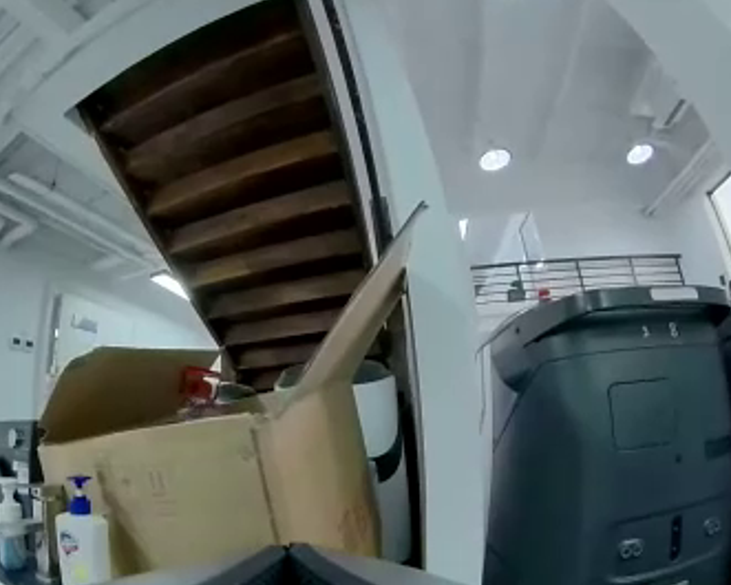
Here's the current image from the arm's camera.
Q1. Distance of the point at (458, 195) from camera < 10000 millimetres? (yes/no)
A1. yes

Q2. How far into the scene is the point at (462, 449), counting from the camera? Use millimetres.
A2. Roughly 505 millimetres.

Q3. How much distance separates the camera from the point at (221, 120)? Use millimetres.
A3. 1537 millimetres, roughly.

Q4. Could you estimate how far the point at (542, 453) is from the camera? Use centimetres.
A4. 60.8 centimetres from the camera.

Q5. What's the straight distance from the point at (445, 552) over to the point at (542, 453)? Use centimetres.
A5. Looks like 29.8 centimetres.

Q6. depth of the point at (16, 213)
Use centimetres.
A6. Looks like 155.8 centimetres.

